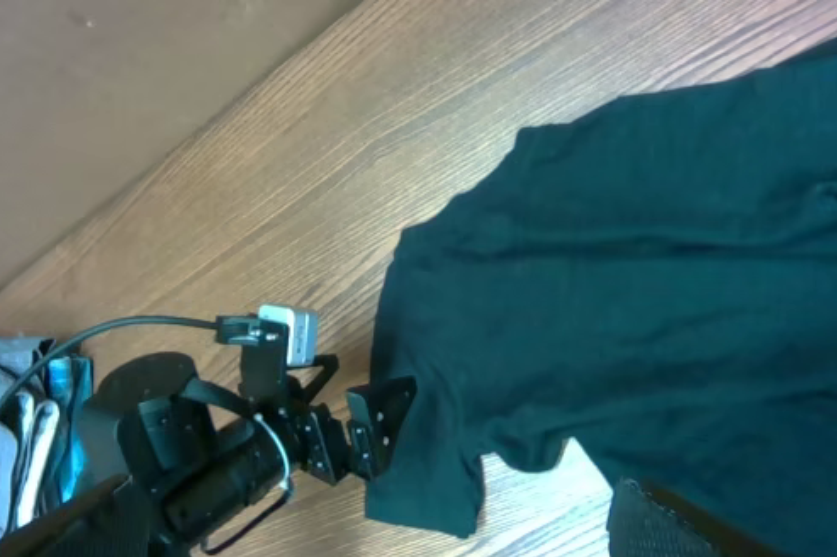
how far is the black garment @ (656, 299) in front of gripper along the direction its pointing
31.4 centimetres
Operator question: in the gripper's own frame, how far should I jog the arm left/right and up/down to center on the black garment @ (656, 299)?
21.2 centimetres right, 10.1 centimetres down
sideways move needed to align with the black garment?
21.2 centimetres right
